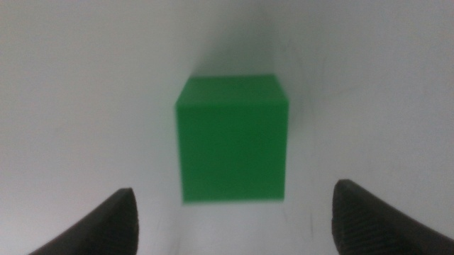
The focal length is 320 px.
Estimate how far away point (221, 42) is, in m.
0.17
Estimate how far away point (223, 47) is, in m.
0.17
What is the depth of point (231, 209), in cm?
20.9
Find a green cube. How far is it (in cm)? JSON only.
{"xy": [233, 138], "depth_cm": 13.8}
